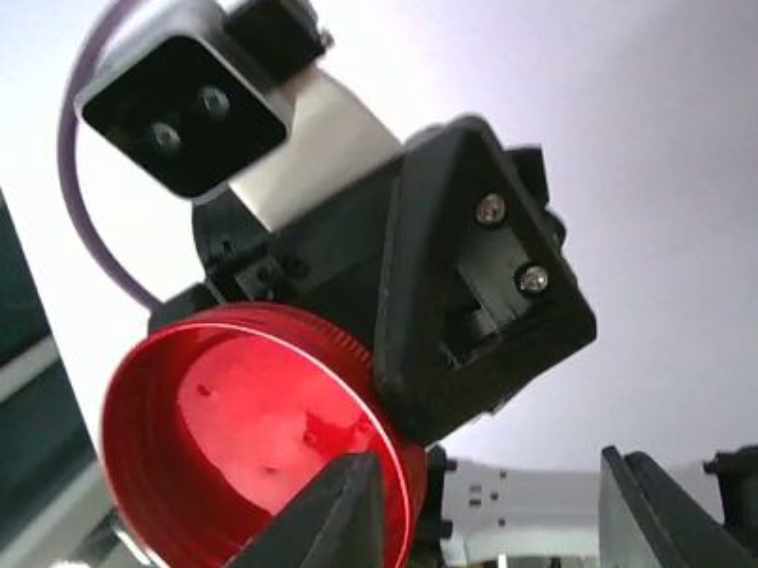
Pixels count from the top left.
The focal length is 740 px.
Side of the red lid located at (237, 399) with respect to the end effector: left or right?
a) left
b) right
a
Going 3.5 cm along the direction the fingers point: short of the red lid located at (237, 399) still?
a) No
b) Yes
b
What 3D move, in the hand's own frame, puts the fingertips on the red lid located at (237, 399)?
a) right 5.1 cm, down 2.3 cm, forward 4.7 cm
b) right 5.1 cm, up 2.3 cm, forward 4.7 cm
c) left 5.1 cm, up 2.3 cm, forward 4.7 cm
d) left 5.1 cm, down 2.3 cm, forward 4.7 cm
d
